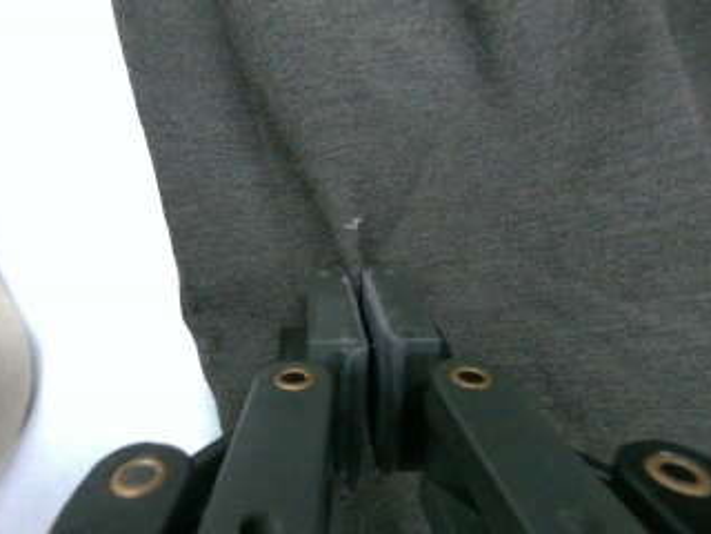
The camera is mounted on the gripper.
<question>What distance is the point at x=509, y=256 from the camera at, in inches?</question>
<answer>Close to 4.3 inches.</answer>
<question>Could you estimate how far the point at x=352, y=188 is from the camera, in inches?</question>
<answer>It's 4.2 inches away.</answer>
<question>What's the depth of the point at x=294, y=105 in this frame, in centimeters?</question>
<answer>That's 10.4 centimeters.</answer>
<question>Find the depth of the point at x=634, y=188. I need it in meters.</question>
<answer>Roughly 0.112 meters.</answer>
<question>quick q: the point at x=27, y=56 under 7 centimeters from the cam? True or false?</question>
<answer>false</answer>
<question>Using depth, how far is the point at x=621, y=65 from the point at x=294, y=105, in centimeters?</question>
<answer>About 7.3 centimeters, straight-line.</answer>
